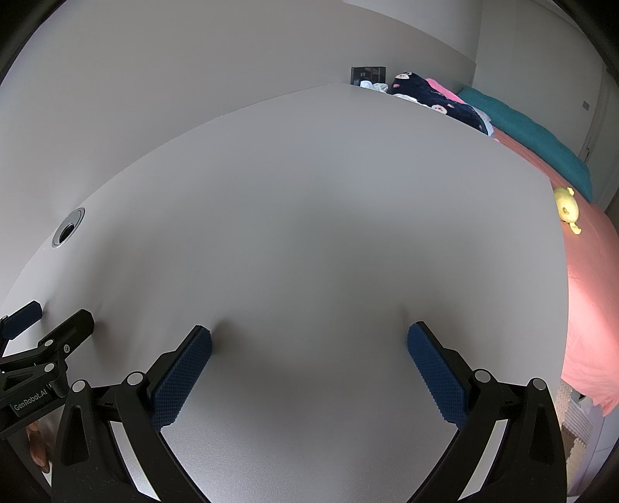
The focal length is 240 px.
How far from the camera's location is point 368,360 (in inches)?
4.15

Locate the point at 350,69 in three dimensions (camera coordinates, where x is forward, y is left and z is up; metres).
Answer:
(0.429, -0.101, 0.462)

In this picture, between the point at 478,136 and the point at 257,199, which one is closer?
the point at 257,199

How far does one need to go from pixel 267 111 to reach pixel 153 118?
0.554 feet

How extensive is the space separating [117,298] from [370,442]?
175mm

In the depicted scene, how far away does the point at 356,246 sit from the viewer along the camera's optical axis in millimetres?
146

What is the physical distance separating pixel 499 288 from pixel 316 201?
148 millimetres

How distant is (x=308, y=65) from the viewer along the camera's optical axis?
0.353 m

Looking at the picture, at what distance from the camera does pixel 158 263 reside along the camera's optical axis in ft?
0.461

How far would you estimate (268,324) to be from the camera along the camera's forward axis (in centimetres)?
11.8

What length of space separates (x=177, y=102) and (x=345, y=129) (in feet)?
0.776

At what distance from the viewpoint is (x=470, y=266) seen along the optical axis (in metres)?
0.135

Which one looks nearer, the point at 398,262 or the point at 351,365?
the point at 351,365

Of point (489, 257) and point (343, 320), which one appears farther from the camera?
point (489, 257)

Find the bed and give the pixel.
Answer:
(592, 271)

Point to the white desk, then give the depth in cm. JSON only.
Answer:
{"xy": [310, 194], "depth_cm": 17.7}

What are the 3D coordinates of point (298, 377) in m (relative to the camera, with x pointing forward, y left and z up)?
(0.101, 0.005, -0.054)

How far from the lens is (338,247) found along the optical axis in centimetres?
14.6

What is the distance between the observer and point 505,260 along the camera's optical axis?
0.452ft
